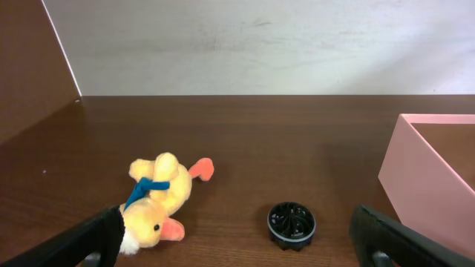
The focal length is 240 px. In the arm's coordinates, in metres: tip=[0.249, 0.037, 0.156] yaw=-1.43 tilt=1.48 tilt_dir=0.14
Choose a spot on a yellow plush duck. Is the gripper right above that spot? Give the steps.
Yellow plush duck: pixel (162, 176)
Going straight down, the gripper lands: below the picture
Offset right in the picture ≈ -0.092 m
Offset up in the picture ≈ 0.146 m
Picture right, in the arm's axes = (cos(yaw), sin(yaw)) = (cos(-1.43), sin(-1.43)) = (0.140, -0.990)
Picture up, in the arm's axes = (-sin(yaw), cos(yaw)) = (0.990, 0.140)
Move = offset right · picture right + offset up · picture up = -0.092 · (0.140, -0.990) + 0.146 · (0.990, 0.140) = (0.132, 0.112) m
New position = tip + move = (0.249, 0.037) + (0.132, 0.112) = (0.381, 0.149) m
Length of the move = √(0.132² + 0.112²) = 0.173 m
Lined up (within 0.02 m)? 0.173 ≥ 0.02, so no
